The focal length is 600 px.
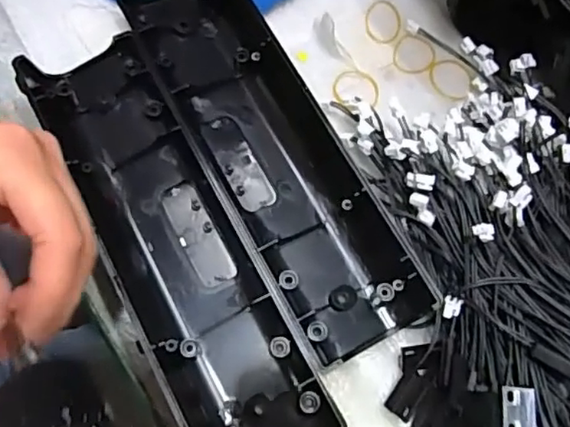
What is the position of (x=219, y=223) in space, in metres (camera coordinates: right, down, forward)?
(-0.036, 0.006, 0.329)

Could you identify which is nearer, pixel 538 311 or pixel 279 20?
pixel 538 311

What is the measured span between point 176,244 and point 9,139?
12.0 centimetres

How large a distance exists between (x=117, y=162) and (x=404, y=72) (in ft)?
0.624

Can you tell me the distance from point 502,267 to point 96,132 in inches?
9.15

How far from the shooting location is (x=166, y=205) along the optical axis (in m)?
0.333

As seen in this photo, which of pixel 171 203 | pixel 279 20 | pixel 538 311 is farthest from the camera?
pixel 279 20

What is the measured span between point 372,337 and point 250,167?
0.116 m

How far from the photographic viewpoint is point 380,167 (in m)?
0.350

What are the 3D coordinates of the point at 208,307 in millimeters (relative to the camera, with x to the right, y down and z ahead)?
(-41, 49, 319)

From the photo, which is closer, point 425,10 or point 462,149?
point 462,149

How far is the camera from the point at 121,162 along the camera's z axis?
0.338 metres

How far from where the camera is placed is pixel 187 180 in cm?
33.4

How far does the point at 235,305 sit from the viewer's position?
1.039 ft

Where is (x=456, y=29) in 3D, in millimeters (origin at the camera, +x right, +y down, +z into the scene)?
(115, -123, 398)

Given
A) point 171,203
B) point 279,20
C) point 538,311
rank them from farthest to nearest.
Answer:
point 279,20 → point 171,203 → point 538,311

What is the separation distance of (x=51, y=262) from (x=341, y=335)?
0.155 meters

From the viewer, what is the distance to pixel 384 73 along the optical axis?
388 mm

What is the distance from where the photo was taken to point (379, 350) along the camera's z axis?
0.325 metres

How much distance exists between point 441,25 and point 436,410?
24.7 centimetres

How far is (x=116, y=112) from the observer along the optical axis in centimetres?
34.3

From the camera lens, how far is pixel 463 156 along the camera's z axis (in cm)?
31.8

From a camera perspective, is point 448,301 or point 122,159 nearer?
point 448,301
